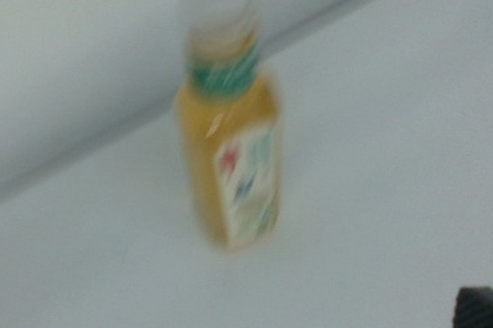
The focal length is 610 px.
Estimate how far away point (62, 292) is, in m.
0.486
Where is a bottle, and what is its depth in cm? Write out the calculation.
Pixel: (226, 102)
Edges: (177, 117), (276, 98)
Apparent size = √((276 − 177)² + (117 − 98)²) = 101 px
True size ≈ 6.3 cm
Distance from the camera = focal length × true size / apparent size = 610 × 6.3 / 101 = 38.0 cm
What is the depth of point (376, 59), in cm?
58.2
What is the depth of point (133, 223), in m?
0.515
